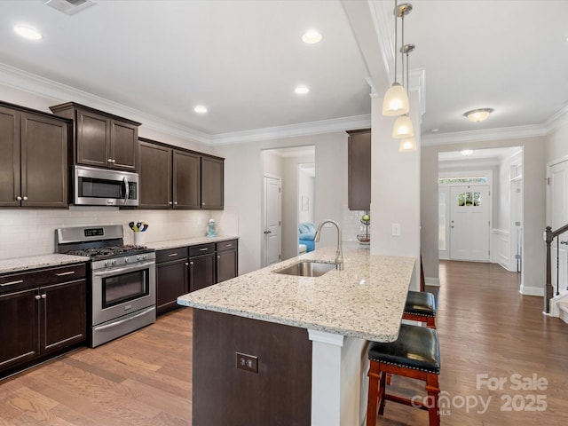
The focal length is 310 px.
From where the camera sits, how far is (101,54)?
2.64 metres

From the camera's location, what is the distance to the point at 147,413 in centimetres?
207

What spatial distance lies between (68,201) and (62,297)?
3.22ft

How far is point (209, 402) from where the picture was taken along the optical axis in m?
1.54

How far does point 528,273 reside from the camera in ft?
16.3

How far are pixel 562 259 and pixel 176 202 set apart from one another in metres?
5.66

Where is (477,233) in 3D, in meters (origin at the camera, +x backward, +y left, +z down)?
(-8.11, -5.12, 0.55)

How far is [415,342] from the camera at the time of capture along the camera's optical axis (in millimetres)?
1667

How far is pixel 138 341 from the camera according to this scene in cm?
322

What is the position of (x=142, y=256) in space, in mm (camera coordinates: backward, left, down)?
(-3531, 1635, 497)

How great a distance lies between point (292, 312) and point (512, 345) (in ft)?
10.0

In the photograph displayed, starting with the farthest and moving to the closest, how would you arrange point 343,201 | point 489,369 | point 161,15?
point 343,201, point 489,369, point 161,15

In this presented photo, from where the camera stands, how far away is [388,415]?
2076mm

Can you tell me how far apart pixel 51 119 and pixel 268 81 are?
85.4 inches

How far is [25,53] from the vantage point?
2.63m

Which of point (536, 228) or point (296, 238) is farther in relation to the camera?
point (296, 238)

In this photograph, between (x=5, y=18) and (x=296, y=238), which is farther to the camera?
(x=296, y=238)

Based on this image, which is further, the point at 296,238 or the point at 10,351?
the point at 296,238

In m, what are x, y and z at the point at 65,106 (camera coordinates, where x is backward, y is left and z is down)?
(-3.14, 2.25, -1.10)

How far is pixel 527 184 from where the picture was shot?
16.3 ft

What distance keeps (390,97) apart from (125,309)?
3.30 meters

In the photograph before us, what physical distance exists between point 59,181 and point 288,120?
3026 mm

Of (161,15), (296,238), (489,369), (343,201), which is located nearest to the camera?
(161,15)
